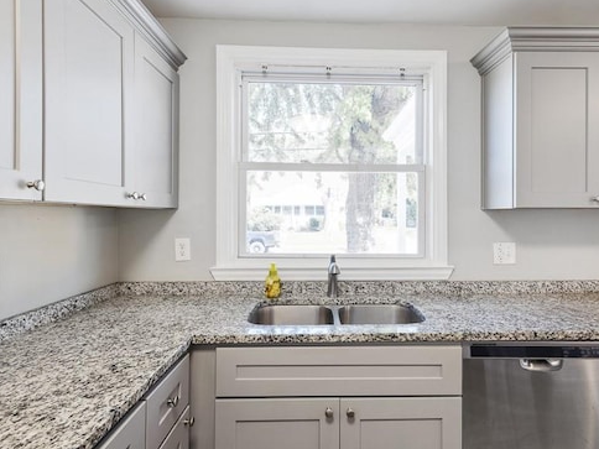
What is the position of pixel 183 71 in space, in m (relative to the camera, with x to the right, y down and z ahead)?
(-0.58, -0.77, 2.23)

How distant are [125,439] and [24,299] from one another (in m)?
0.81

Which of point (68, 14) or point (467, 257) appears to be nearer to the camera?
point (68, 14)

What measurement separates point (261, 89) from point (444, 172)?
1054mm

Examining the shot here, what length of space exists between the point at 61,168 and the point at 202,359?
0.76 m

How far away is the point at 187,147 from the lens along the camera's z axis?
87.6 inches

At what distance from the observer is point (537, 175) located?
5.96ft

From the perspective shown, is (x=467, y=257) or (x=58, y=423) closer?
(x=58, y=423)

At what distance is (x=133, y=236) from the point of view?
7.35 feet

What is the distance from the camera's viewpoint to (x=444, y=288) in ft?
7.05

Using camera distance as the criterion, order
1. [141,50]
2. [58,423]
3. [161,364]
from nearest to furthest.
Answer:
[58,423], [161,364], [141,50]

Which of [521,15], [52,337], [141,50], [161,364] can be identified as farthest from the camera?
[521,15]

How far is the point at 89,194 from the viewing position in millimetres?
1363

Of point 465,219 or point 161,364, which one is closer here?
point 161,364

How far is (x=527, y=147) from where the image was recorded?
182 centimetres

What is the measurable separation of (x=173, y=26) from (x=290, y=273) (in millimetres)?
1380

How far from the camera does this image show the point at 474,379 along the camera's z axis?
1473 mm

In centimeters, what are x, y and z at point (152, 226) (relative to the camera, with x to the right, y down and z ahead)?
(-74, 1, 224)

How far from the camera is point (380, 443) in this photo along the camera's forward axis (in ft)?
4.84

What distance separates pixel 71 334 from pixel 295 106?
1476 millimetres

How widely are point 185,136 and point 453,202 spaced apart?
142 centimetres

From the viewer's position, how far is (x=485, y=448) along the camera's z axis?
1470 mm

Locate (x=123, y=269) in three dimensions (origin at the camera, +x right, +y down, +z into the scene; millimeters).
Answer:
(-888, 229, 2241)
